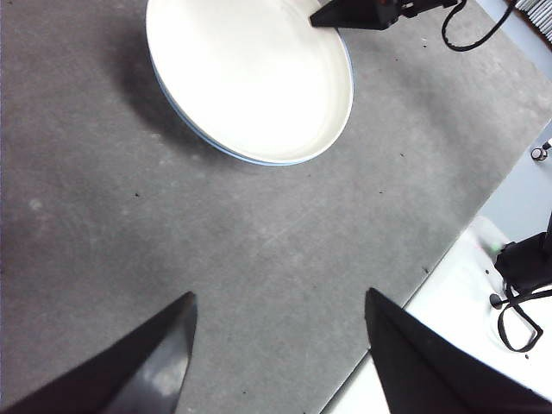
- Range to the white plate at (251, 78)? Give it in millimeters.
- Maybe 423mm.
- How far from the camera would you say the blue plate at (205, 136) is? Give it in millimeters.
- That's 357mm.
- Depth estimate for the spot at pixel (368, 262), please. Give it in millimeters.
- The camera is 437mm from the spot at pixel (368, 262).
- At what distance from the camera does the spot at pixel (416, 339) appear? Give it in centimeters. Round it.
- Maybe 9cm.
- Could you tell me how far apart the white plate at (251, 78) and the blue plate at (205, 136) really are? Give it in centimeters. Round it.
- It comes to 11cm.
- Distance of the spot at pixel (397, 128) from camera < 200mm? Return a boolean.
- false
